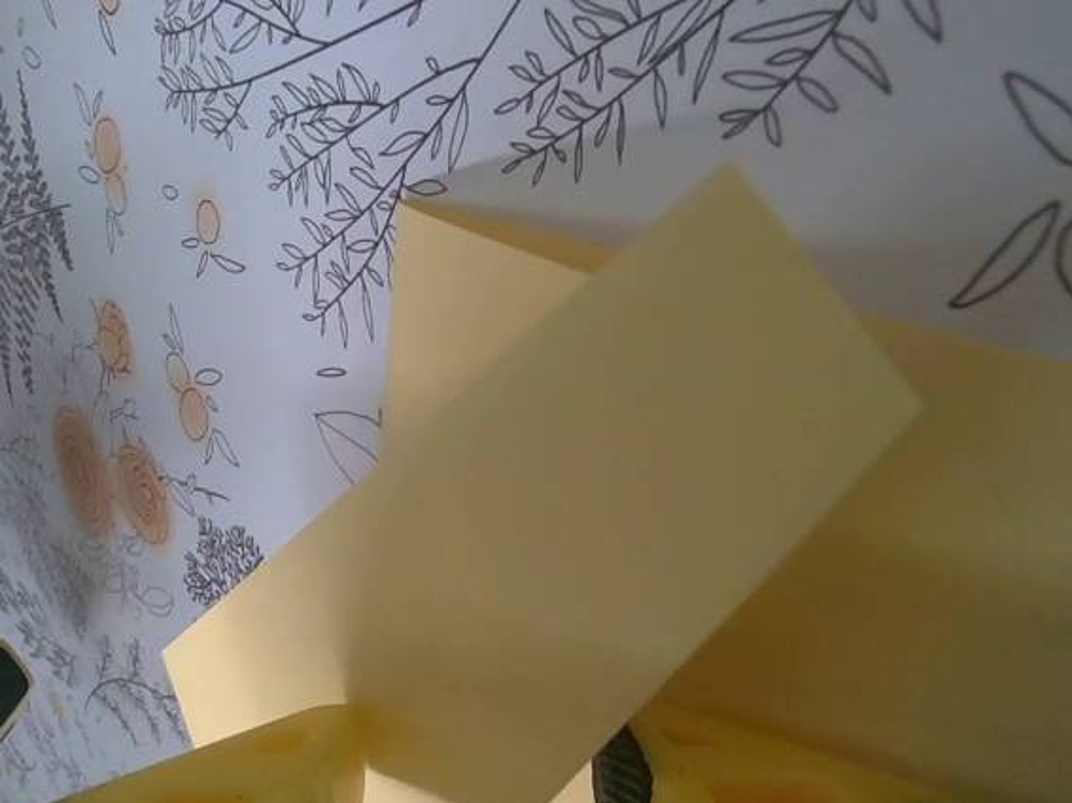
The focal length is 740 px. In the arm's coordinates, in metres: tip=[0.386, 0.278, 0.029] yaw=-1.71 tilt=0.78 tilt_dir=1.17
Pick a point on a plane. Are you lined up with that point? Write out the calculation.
Plane: at (621, 475)
Spot straight below the gripper: (483, 734)
Gap right in the image ≈ 0.018 m
Gap up in the image ≈ 0.037 m
Image right, in the arm's axes = (cos(yaw), sin(yaw)) = (cos(-1.71), sin(-1.71)) = (-0.139, -0.990)
Image up, in the arm's axes = (-sin(yaw), cos(yaw)) = (0.990, -0.139)
Move = gap right * image right + gap up * image up = 0.018 * (-0.139, -0.990) + 0.037 * (0.990, -0.139) = (0.034, -0.023) m
Goal = tip + move = (0.386, 0.278) + (0.034, -0.023) = (0.420, 0.255) m
Length of the move = sqrt(0.034^2 + (-0.023)^2) = 0.041 m
Lined up (within 0.02 m)? 0.041 >= 0.02, so no
